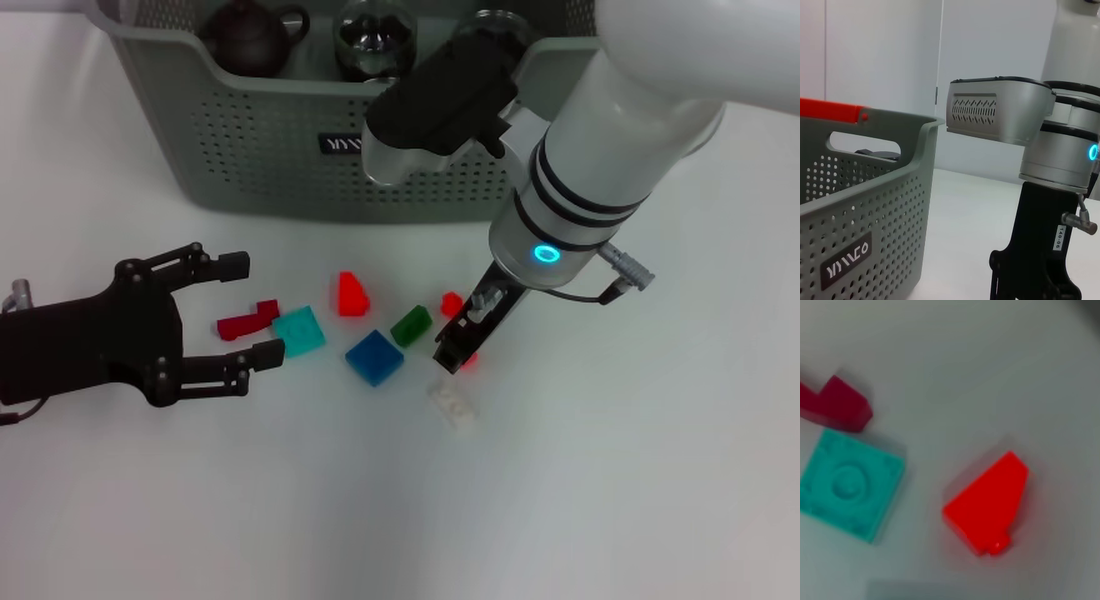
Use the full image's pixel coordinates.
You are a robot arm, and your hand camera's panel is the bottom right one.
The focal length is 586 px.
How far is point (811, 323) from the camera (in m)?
0.232
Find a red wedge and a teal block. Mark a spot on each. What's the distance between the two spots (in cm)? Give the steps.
Red wedge: at (988, 505), depth ≈ 19.7 cm
Teal block: at (848, 483), depth ≈ 20.7 cm
Offset in the image plane ≈ 4.9 cm
Depth offset = 20.7 - 19.7 = 1.0 cm
Distance = √(offset in the image plane² + depth offset²) = √(4.9² + 1.0²) = 5.0 cm
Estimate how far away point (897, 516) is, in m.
0.213
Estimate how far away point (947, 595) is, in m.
0.206
